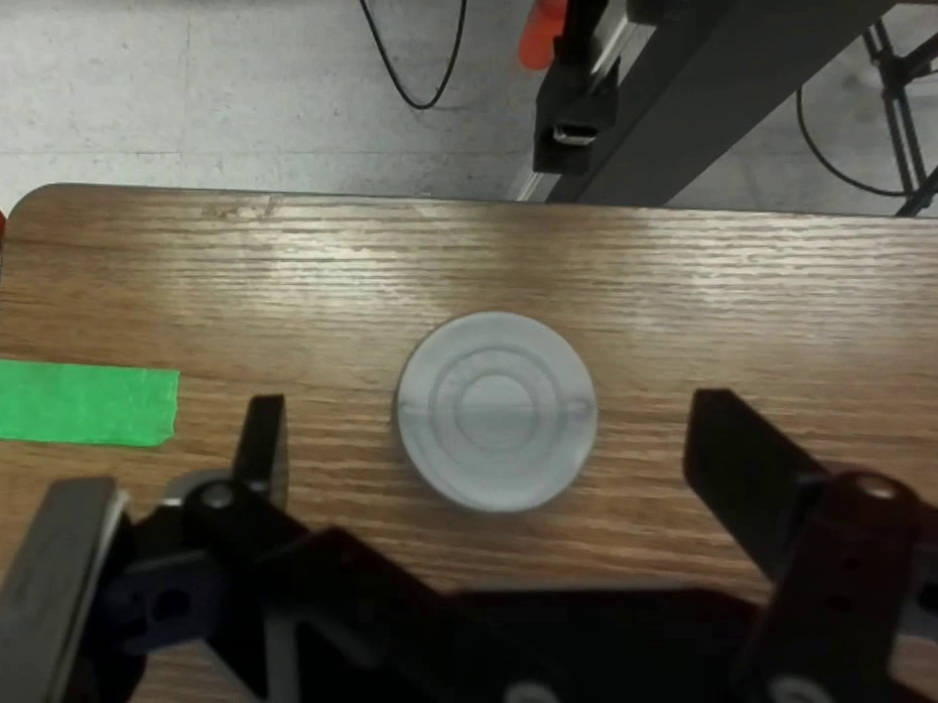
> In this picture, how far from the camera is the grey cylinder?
Roughly 6.5 in.
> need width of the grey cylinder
Roughly 1.8 in.
